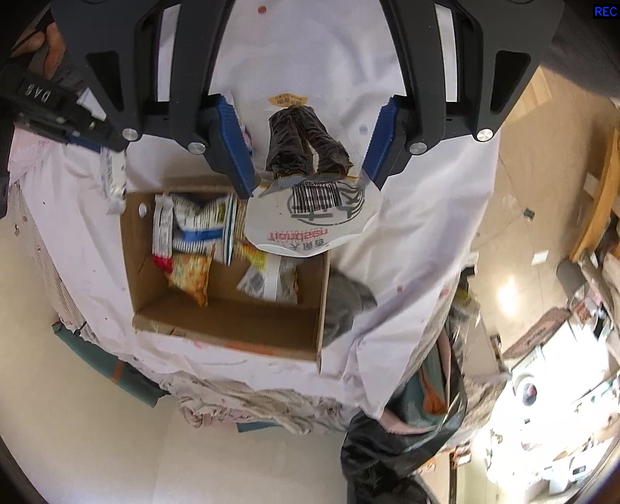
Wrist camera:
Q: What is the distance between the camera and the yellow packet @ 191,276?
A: 12.4 inches
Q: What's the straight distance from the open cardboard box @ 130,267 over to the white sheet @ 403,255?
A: 16.0 inches
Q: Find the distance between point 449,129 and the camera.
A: 2.7 inches
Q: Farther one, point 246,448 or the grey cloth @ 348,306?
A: point 246,448
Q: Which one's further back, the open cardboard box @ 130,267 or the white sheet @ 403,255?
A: the white sheet
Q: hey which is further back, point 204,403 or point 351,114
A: point 204,403
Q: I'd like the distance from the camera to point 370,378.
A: 19.8 inches
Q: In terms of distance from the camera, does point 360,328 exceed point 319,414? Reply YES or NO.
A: NO
